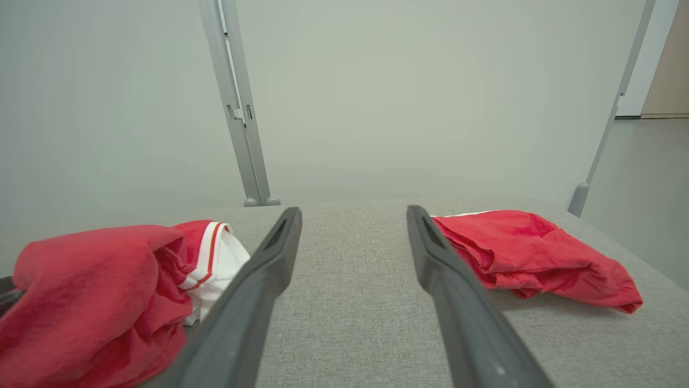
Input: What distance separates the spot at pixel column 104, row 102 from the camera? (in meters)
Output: 0.665 m
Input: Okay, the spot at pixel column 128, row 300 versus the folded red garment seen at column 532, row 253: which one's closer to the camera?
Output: the spot at pixel column 128, row 300
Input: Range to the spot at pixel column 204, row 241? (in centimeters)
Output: 26.2 cm
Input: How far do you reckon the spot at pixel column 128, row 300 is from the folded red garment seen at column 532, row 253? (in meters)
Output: 0.308 m
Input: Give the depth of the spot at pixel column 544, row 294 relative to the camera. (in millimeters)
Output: 264 mm
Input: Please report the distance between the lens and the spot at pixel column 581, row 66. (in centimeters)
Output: 64.3 cm
